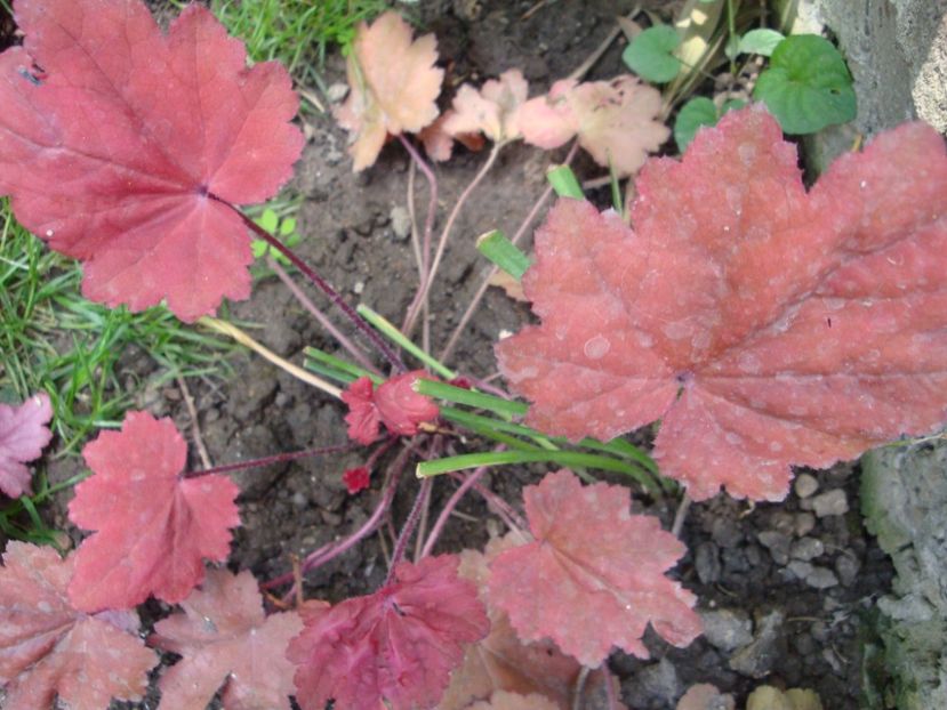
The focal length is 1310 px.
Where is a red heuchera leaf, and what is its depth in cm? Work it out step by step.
Location: (591, 572)
Endpoints: (529, 524), (696, 636)
Size in pixels = sqrt((696 - 529)^2 + (636 - 524)^2) = 201 px
True size ≈ 5.0 cm
Depth = focal length * true size / size in pixels = 1310 * 5.0 / 201 = 32.6 cm
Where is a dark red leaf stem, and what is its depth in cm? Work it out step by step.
Location: (320, 287)
Endpoints: (210, 193), (407, 369)
Size in pixels = sqrt((407 - 210)^2 + (369 - 193)^2) = 264 px
True size ≈ 7.2 cm
Depth = focal length * true size / size in pixels = 1310 * 7.2 / 264 = 35.7 cm
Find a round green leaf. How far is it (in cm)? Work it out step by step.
Location: (807, 85)
Endpoints: (781, 41), (831, 124)
Size in pixels = sqrt((831 - 781)^2 + (124 - 41)^2) = 97 px
True size ≈ 2.7 cm
Depth = focal length * true size / size in pixels = 1310 * 2.7 / 97 = 36.5 cm
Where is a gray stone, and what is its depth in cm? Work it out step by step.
Location: (760, 648)
Endpoints: (744, 675), (780, 612)
Size in pixels = sqrt((780 - 744)^2 + (675 - 612)^2) = 73 px
True size ≈ 2.0 cm
Depth = focal length * true size / size in pixels = 1310 * 2.0 / 73 = 35.9 cm
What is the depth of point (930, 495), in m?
0.335
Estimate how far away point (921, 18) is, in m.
0.312
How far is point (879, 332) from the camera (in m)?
0.281
